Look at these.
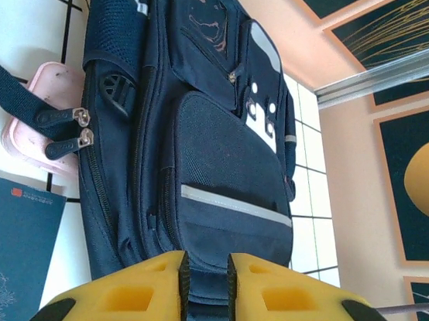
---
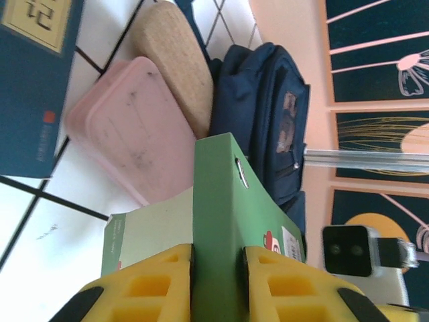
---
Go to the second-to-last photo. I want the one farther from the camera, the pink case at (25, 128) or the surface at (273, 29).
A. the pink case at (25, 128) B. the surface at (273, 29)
B.
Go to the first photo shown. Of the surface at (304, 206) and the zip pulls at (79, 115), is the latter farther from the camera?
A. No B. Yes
A.
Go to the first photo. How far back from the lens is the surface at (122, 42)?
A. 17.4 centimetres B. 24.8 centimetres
B.
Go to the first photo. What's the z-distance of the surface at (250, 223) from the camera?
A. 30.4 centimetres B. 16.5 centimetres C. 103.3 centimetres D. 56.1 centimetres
A.
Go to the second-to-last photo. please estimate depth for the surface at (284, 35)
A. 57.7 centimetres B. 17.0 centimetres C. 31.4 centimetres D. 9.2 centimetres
A.
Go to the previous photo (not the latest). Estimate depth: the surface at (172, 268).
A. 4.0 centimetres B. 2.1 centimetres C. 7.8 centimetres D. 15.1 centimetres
C.
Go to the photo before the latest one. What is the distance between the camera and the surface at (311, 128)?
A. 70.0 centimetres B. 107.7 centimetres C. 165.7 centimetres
A.
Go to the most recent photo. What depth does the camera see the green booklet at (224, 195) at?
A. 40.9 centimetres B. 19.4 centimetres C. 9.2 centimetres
C.
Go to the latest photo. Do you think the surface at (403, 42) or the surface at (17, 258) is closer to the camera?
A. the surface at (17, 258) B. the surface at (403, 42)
A.
